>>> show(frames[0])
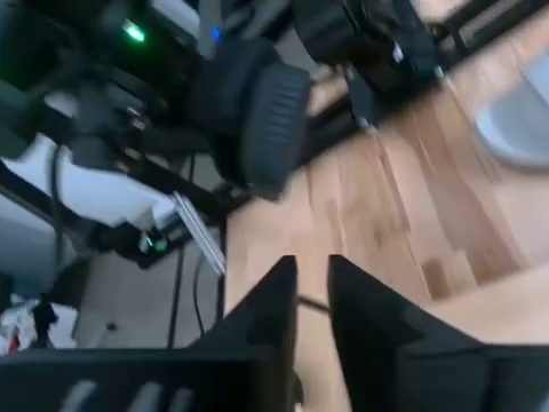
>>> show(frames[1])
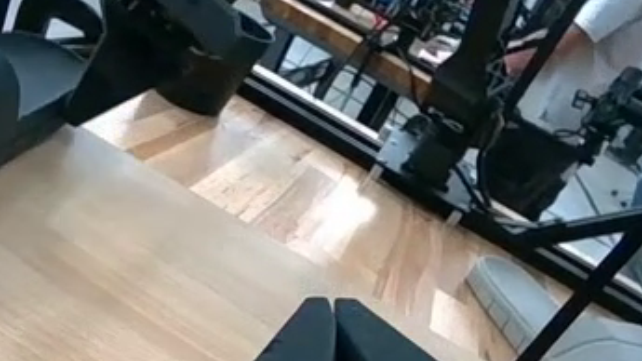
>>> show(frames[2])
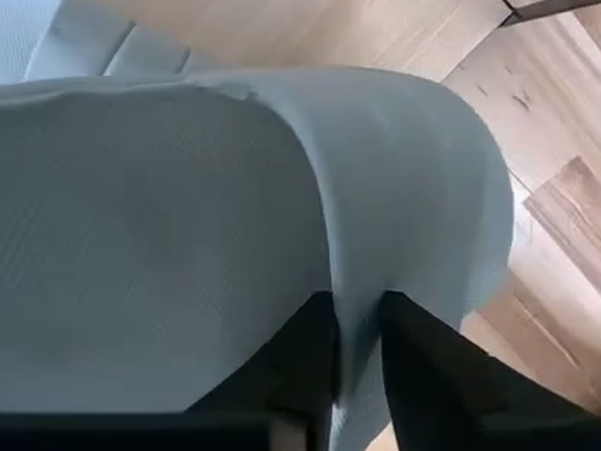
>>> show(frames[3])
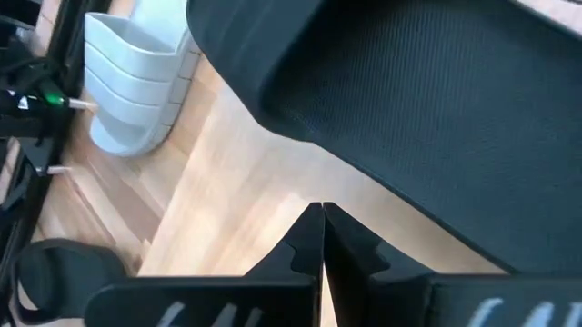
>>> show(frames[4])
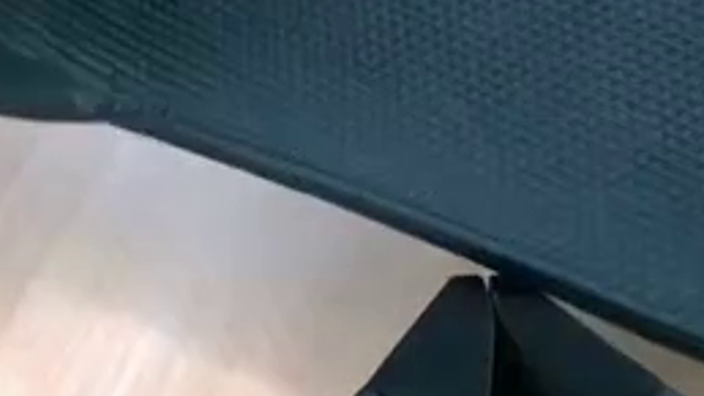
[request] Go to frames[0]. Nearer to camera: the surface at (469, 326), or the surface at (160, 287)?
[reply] surface at (469, 326)
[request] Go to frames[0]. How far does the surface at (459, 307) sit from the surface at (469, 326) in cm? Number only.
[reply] 1.6
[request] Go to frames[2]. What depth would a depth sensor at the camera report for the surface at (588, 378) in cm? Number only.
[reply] 34.7
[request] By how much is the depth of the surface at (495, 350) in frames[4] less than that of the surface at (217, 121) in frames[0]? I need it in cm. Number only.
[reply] 11.9
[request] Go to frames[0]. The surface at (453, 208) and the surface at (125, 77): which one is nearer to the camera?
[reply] surface at (125, 77)
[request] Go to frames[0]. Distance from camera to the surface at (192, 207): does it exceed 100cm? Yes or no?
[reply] no
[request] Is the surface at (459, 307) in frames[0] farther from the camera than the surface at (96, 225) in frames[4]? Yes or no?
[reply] yes
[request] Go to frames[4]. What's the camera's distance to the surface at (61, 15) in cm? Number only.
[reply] 10.6
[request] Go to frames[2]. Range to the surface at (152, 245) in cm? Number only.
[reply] 13.4
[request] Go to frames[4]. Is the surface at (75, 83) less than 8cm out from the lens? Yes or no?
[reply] no
